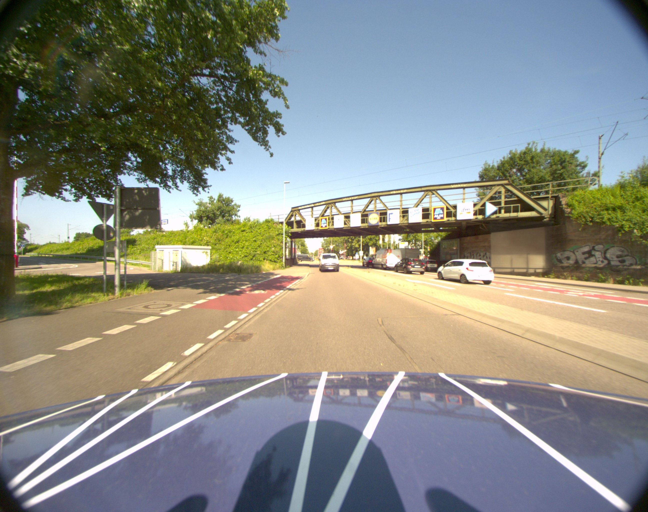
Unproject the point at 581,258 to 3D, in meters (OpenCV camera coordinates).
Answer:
(17.55, -0.01, 15.60)

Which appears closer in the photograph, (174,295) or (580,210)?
(174,295)

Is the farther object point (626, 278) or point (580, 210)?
point (580, 210)

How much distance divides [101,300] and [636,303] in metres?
19.2

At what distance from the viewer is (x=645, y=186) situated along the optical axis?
1495cm

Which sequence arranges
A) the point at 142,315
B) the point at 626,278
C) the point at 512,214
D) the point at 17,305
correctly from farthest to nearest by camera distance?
the point at 512,214
the point at 626,278
the point at 17,305
the point at 142,315

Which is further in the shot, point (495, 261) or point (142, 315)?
point (495, 261)

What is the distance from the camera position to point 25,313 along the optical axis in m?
6.07

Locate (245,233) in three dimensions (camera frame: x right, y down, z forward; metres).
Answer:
(-11.26, -3.55, 32.24)

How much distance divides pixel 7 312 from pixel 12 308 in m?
0.19

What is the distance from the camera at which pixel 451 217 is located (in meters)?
23.2

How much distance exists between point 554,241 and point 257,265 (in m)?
23.8

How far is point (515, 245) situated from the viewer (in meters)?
20.2

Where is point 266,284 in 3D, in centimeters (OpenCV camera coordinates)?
(-340, 150, 1323)

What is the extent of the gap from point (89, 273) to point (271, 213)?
20754mm

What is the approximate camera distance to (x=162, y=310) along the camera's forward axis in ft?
21.7

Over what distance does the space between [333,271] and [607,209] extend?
2130cm

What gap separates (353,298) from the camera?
9.03m

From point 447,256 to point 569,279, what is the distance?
1422 cm

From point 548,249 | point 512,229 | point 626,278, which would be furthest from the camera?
point 512,229

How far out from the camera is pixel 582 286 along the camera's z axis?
13.7 m

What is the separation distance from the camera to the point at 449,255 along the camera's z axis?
2980 cm

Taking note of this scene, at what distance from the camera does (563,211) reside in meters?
17.1
